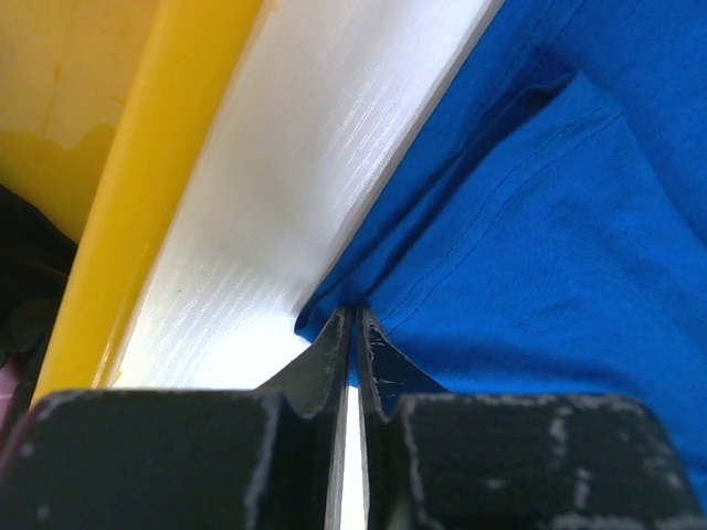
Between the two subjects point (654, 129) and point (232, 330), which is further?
point (232, 330)

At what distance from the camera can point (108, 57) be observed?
10.8 centimetres

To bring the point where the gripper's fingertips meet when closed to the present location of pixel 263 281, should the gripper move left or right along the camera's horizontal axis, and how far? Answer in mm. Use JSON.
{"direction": "left", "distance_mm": 29}

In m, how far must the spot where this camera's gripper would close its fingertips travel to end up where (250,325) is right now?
0.04

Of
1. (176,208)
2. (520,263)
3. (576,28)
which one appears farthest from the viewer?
(520,263)

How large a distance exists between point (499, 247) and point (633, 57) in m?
0.07

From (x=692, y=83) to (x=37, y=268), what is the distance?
188 millimetres

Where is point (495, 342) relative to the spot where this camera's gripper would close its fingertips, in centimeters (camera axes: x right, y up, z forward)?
(5.5, -1.0, 0.7)

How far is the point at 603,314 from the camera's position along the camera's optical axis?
15.1 cm

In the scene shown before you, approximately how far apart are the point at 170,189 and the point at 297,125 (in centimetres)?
6.2

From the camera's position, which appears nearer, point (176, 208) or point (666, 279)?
point (176, 208)

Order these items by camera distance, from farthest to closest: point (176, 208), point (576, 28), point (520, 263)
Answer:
point (520, 263)
point (576, 28)
point (176, 208)

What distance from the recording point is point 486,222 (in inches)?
5.32

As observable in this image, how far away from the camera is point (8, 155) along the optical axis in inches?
4.65

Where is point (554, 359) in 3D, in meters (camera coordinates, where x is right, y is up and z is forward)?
(0.077, -0.035, 0.159)

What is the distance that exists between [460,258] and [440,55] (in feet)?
0.21

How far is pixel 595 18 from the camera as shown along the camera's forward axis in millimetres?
110

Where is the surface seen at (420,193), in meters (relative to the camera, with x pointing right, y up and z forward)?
(0.021, 0.023, 0.131)

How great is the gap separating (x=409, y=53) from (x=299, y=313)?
8.9cm

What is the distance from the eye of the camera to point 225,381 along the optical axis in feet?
0.53

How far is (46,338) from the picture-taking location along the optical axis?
0.08 metres

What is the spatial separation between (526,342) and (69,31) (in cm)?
17.1

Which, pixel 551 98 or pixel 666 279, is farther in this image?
pixel 666 279

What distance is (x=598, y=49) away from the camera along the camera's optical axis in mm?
113

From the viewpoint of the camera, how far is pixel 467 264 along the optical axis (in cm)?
14.3

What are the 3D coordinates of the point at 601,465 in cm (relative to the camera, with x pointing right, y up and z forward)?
(1.7, -1.3, 2.8)

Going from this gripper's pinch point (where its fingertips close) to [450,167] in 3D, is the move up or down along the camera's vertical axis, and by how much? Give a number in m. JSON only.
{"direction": "up", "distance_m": 0.048}
